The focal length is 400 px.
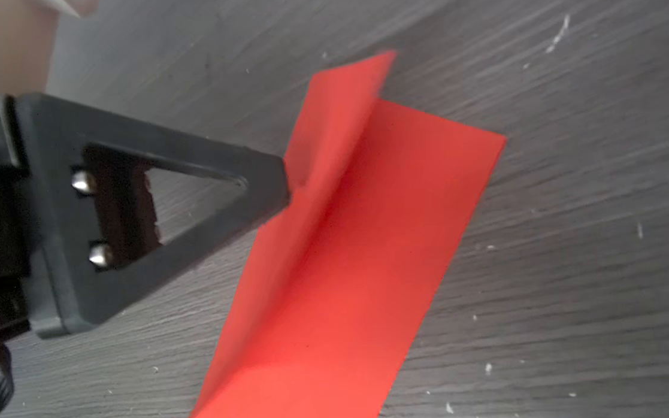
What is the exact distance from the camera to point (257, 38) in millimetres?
234

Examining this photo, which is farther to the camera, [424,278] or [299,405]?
[299,405]

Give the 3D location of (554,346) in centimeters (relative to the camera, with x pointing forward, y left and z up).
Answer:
(13.1, -7.3, -4.3)

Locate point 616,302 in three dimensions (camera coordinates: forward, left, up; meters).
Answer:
(0.125, -0.088, -0.028)

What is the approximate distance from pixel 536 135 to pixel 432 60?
0.052 metres

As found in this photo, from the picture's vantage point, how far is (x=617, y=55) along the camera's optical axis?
0.137 metres

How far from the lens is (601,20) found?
0.463 feet

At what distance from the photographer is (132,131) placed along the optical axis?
128 millimetres

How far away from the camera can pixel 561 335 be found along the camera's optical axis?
0.131m

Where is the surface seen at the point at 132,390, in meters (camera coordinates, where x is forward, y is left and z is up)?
(0.262, 0.140, -0.118)

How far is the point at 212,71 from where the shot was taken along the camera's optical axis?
0.253 meters

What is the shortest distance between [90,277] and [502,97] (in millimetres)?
149

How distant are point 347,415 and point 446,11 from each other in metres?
0.163

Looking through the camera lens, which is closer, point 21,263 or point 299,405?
point 21,263

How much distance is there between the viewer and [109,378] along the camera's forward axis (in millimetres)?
279

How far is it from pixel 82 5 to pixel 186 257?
0.095 metres

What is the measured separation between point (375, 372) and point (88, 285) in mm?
111

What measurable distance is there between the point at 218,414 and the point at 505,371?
154mm

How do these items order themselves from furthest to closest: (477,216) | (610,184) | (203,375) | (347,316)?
1. (203,375)
2. (347,316)
3. (477,216)
4. (610,184)

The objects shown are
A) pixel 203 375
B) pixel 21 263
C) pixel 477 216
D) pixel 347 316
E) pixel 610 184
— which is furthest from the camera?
pixel 203 375

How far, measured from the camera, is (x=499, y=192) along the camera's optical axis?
0.149 meters

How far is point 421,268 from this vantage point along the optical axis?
0.527 feet
